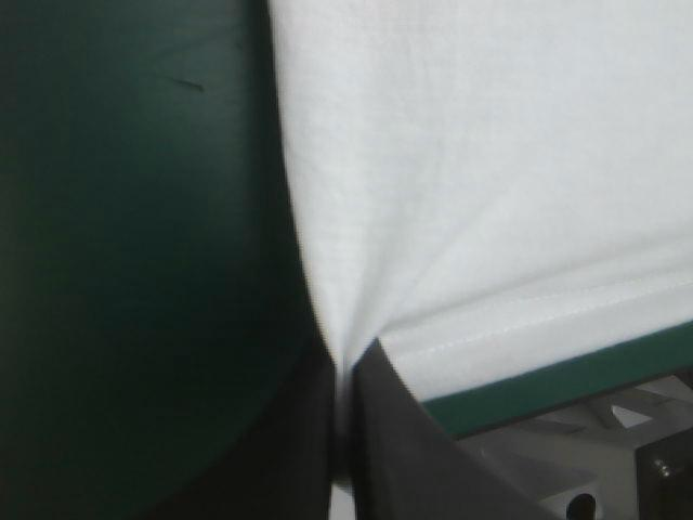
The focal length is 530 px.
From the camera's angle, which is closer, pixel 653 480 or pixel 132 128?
pixel 132 128

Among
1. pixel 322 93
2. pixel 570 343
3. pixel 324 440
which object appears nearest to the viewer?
pixel 324 440

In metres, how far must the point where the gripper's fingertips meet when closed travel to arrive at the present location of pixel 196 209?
0.068

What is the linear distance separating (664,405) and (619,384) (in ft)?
0.084

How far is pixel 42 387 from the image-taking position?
0.151 metres

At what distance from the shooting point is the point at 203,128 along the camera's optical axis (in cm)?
15.2

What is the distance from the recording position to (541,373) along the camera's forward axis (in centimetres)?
19.0

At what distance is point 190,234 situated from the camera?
15.5 centimetres

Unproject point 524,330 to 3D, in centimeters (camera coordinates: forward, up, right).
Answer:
(18.5, -3.4, 6.3)

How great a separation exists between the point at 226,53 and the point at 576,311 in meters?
0.145

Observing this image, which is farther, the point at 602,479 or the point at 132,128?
the point at 602,479

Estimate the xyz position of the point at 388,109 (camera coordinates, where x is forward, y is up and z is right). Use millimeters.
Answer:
(158, 36, 14)

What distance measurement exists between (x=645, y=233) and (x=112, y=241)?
176 mm

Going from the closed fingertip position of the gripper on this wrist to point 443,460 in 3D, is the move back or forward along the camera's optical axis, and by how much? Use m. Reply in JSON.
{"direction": "back", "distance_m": 0.049}

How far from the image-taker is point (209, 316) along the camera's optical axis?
160 millimetres

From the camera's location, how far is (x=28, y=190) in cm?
14.3

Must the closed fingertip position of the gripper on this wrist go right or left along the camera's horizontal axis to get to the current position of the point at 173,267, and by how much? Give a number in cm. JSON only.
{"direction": "left", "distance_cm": 5.0}

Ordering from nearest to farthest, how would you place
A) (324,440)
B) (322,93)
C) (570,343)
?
(324,440), (322,93), (570,343)

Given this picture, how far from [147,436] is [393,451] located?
0.113 m

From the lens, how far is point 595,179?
18.4 cm

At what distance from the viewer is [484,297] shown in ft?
0.577

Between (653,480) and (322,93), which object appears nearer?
(322,93)

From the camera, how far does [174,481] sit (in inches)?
6.57

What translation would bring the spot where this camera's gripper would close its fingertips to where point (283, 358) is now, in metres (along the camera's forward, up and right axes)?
(0.048, -0.008, -0.020)

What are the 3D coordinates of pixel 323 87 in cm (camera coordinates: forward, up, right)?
(14.7, 4.0, -0.5)

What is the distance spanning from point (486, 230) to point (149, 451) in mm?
124
